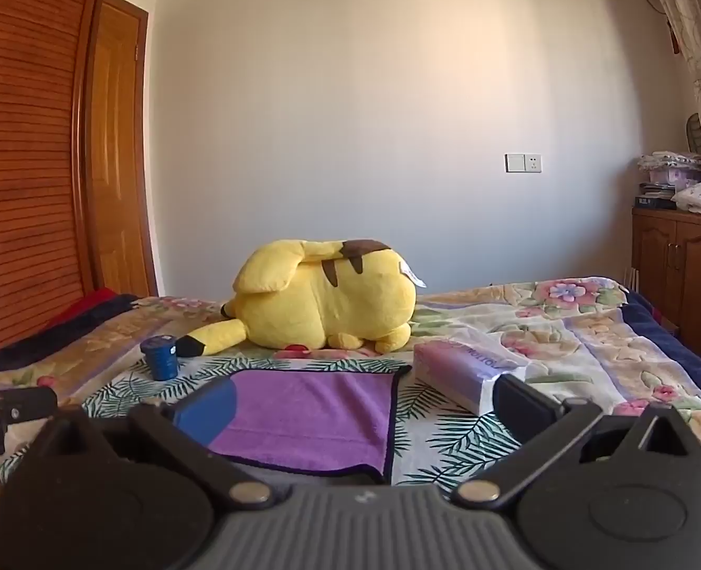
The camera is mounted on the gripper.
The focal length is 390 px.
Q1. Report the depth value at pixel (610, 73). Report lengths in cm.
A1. Approx. 136.5 centimetres.

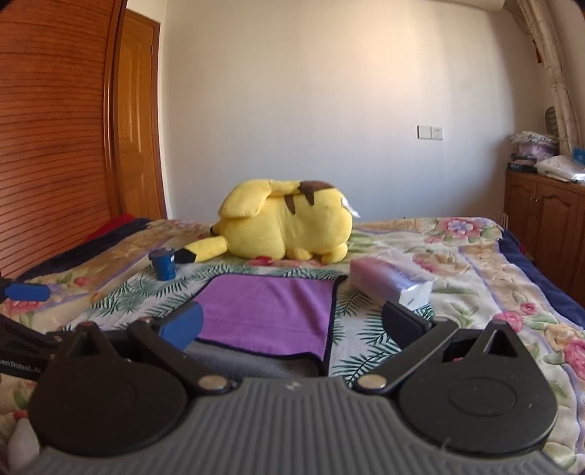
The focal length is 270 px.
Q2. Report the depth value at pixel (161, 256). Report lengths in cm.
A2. Approx. 57.9 centimetres.

